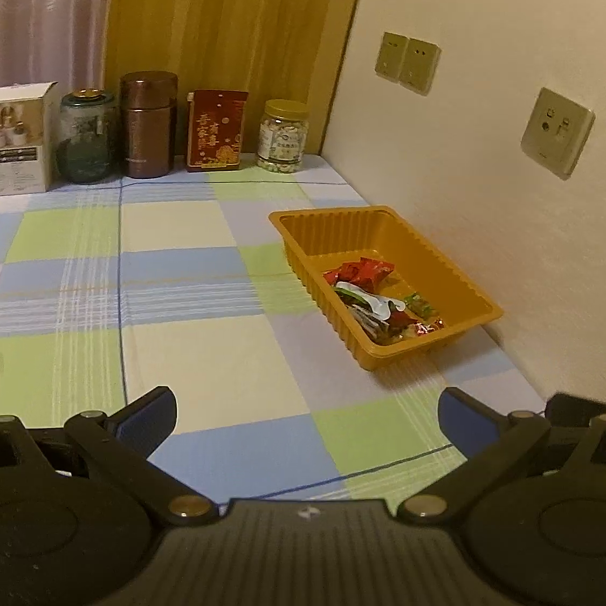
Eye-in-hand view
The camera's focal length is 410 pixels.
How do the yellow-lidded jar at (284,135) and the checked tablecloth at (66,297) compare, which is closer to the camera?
Going with the checked tablecloth.
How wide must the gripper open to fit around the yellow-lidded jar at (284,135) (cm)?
About 9.7 centimetres across.
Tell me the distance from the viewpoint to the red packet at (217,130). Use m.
The depth is 0.715 metres.
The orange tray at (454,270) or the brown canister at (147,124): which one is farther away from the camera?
The brown canister is deeper.
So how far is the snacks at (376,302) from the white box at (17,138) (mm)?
That's roughly 642 millimetres.
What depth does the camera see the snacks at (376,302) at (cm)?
That's 46.0 centimetres.
